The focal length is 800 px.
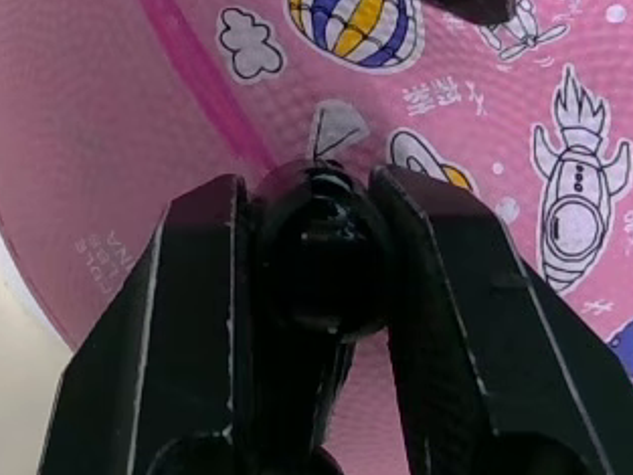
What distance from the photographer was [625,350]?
0.420 feet

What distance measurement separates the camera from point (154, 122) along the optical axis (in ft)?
0.360

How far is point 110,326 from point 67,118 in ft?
0.186

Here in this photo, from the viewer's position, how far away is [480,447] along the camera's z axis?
2.55 inches

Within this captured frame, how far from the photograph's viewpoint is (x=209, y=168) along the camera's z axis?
10.9 cm

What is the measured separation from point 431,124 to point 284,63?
0.069 ft

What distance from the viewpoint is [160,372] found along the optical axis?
0.214ft

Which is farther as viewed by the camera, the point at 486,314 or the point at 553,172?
the point at 553,172

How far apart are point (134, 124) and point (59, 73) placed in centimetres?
1.6

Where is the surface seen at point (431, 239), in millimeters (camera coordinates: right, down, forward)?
(12, 0, 84)

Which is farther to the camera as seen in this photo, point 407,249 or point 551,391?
point 407,249

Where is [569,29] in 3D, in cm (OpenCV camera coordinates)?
(3.4, -2.9, 10.9)

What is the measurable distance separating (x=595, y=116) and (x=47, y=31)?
8.2cm

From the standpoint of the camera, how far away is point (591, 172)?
11.0 centimetres

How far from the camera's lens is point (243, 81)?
10.4cm

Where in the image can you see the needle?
[316,259]

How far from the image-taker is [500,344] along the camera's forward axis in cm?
6.9
